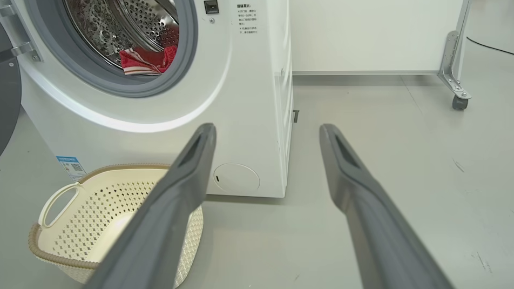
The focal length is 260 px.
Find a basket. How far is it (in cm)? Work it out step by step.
Location: (70, 243)
Edge pixels: (51, 263), (121, 166)
Apparent size = √((121 − 51)² + (263 − 166)²) = 120 px
Physical size ≈ 22.5 cm
Depth = focal length × physical size ÷ apparent size = 260 × 22.5 ÷ 120 = 48.8 cm
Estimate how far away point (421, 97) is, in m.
0.978
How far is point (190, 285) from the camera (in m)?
0.499
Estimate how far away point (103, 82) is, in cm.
52.9
